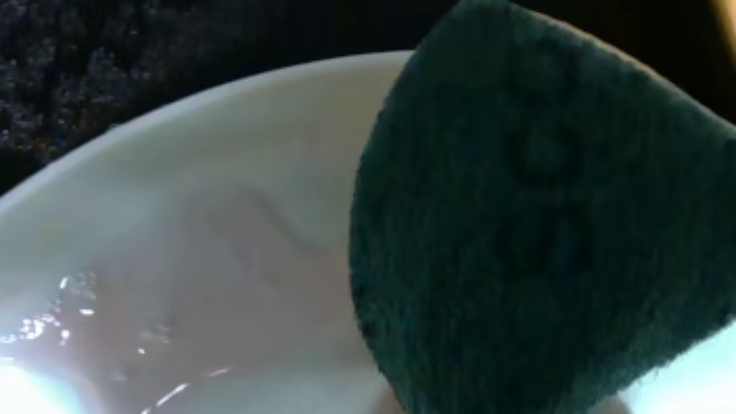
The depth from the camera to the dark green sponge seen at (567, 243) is 3.0 inches.
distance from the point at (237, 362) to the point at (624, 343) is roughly 2.5 inches
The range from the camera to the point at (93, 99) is 4.2 inches.
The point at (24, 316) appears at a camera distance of 4.3 inches.
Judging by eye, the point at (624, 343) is 3.0 inches from the camera.
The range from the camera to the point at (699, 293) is 3.0 inches.
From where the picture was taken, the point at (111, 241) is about 4.2 inches away.
